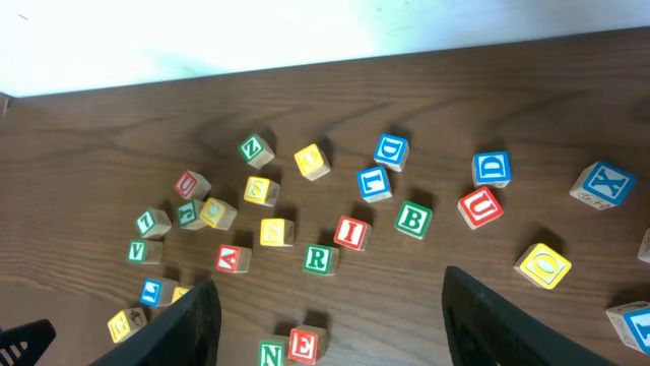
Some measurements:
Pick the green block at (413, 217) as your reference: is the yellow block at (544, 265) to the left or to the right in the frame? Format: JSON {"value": "right"}
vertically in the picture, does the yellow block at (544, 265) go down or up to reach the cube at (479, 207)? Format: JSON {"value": "up"}
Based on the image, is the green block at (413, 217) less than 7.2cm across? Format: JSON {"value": true}
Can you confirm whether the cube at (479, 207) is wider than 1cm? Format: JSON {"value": true}
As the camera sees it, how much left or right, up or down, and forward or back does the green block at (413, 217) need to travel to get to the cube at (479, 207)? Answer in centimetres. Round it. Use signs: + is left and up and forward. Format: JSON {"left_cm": -6, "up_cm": 1, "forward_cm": -2}
